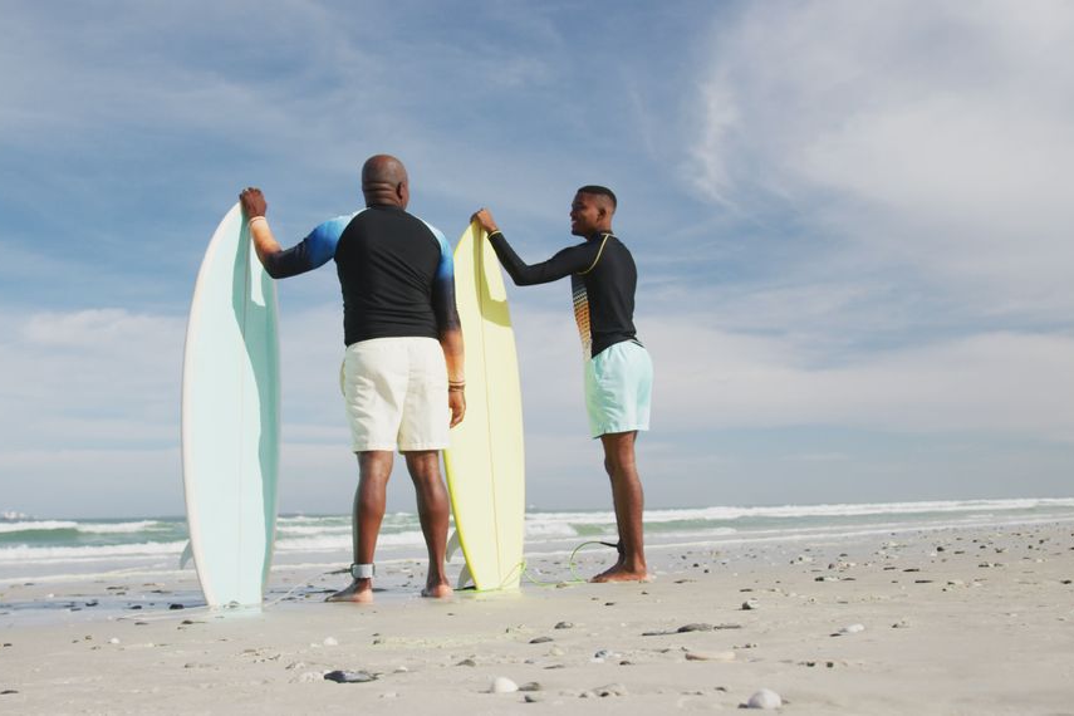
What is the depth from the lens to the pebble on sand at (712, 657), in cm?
237.9
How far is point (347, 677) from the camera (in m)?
2.336
